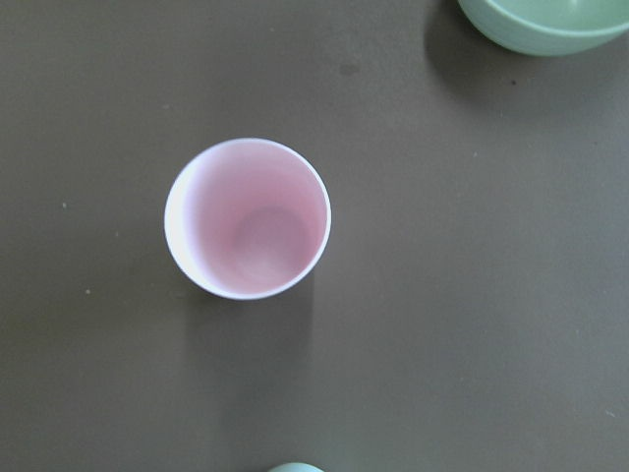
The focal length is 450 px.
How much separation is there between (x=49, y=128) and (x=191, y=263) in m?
0.178

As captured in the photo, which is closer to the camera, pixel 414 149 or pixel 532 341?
pixel 532 341

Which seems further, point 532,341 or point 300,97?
point 300,97

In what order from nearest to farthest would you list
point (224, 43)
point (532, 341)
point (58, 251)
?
point (532, 341), point (58, 251), point (224, 43)

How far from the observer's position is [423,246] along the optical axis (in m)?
0.287

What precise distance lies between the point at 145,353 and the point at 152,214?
8.8 cm

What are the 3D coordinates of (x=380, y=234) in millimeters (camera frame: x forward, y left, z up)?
(290, -41, 0)

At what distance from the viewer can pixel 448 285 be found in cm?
28.2

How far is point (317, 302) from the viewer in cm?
28.3

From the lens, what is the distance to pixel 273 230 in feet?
0.952

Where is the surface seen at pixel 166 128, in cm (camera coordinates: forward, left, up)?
(30.9, 10.1, 7.2)

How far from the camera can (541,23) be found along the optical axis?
0.304 metres

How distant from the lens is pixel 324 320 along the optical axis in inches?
11.05

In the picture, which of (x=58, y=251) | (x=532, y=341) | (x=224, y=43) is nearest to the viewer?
(x=532, y=341)

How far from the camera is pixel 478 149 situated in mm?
297

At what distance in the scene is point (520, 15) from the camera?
306 millimetres

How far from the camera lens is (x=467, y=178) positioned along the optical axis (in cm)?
29.4

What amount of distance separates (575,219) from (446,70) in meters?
0.129

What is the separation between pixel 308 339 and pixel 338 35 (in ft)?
0.680

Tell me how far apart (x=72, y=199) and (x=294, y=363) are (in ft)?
0.597

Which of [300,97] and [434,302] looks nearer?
[434,302]

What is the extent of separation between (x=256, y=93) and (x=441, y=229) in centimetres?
15.4

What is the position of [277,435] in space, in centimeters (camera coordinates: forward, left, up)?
(26.9, 2.3, -11.9)
